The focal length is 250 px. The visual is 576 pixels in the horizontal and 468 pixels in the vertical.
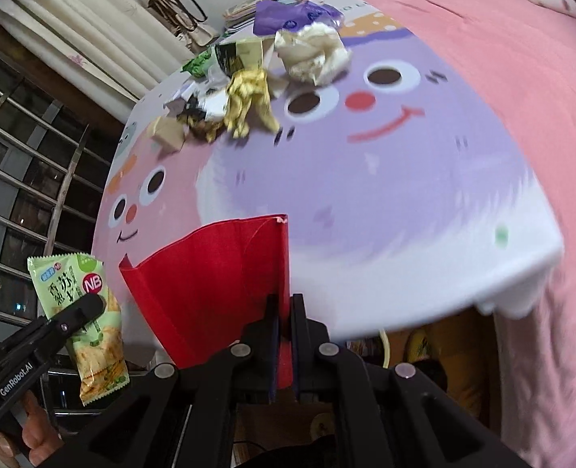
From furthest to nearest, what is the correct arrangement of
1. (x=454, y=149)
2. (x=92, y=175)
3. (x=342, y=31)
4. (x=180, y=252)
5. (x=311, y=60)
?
(x=92, y=175), (x=342, y=31), (x=311, y=60), (x=454, y=149), (x=180, y=252)

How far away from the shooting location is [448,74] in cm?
20.4

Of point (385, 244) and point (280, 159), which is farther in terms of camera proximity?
point (280, 159)

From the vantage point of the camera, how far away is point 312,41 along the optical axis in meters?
0.227

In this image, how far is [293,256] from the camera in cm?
21.6

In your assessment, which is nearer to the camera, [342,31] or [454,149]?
[454,149]

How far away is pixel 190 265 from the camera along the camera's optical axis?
0.118 metres

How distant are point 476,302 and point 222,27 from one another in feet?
5.431

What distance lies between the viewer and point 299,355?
0.079 meters

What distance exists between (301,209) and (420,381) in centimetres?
18.5

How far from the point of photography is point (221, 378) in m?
0.063

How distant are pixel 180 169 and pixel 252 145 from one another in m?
0.129

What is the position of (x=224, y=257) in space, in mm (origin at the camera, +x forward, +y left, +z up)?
(116, 30, -11)

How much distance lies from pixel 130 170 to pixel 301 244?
1.411 feet

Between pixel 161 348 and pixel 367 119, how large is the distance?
35.0 centimetres

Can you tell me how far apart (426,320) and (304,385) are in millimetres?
142

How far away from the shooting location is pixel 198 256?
0.117 metres

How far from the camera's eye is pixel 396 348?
0.699m

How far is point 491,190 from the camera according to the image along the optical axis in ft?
0.516

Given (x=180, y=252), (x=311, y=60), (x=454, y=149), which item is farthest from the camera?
(x=311, y=60)

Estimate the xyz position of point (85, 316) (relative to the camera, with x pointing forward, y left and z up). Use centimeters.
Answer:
(12.8, 14.8, -6.0)

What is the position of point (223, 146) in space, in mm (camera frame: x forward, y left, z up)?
(309, 86, 116)

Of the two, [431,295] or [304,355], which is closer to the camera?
[304,355]
